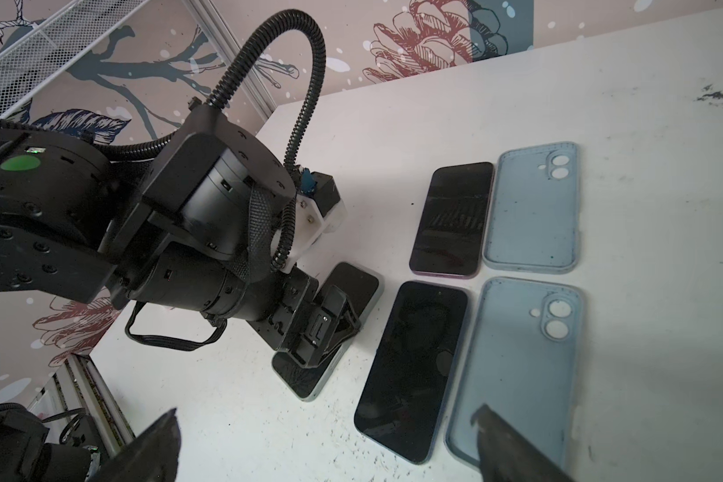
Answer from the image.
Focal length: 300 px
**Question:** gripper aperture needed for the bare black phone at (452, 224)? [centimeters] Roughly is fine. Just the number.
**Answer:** 7

